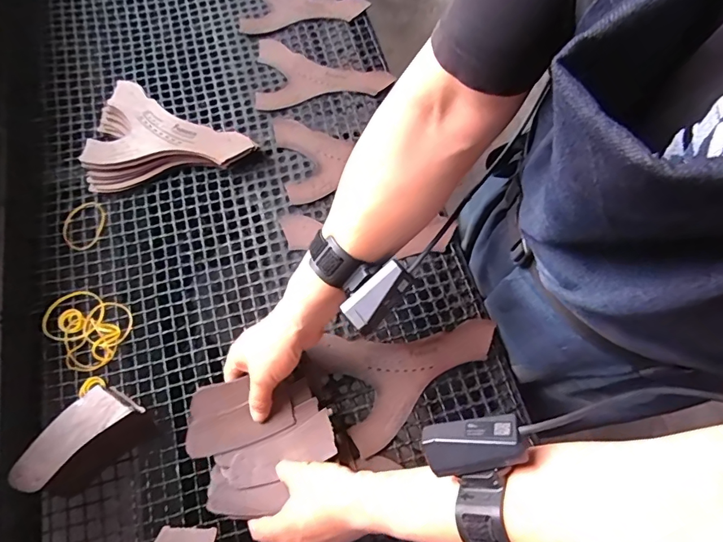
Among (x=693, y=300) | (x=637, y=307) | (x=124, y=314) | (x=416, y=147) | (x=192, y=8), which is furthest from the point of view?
(x=192, y=8)

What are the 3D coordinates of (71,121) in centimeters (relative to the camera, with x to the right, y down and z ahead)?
(-44.1, -22.8, 67.3)

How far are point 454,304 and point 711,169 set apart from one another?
0.450 meters

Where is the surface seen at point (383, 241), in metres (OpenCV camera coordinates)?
(0.020, -0.026, 0.401)

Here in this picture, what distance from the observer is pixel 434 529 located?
1.082 feet

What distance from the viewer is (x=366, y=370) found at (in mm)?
541

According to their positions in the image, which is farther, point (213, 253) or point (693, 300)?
point (213, 253)

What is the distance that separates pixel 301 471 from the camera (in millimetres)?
416

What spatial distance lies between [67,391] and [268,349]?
0.278 meters

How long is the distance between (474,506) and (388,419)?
21.3 centimetres

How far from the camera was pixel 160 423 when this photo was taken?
20.41 inches

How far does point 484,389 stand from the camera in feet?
1.779

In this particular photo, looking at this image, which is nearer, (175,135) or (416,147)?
(416,147)

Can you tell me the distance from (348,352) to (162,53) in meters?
0.598

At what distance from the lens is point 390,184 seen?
0.369 metres

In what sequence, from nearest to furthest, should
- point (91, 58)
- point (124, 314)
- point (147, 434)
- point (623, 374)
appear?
point (623, 374) → point (147, 434) → point (124, 314) → point (91, 58)

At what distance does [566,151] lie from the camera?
0.186 m

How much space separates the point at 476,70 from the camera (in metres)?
0.296

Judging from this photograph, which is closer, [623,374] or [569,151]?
[569,151]

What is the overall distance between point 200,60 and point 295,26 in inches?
6.85

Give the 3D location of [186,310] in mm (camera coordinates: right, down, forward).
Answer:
(-226, 51, 571)

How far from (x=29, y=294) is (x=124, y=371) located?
16.4 centimetres

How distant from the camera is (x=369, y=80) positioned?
2.389 ft
